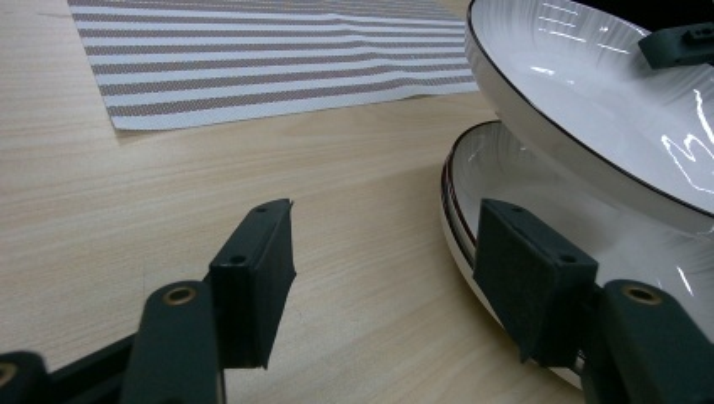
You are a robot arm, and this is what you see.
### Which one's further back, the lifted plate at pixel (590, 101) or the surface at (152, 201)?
the lifted plate at pixel (590, 101)

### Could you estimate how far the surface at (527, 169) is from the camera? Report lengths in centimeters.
25.9 cm

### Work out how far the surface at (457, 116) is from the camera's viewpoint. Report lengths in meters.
0.313 m

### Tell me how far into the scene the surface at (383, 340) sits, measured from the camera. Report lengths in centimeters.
16.2 cm

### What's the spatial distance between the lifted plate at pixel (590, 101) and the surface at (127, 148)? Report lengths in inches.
10.4 in

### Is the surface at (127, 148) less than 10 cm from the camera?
no

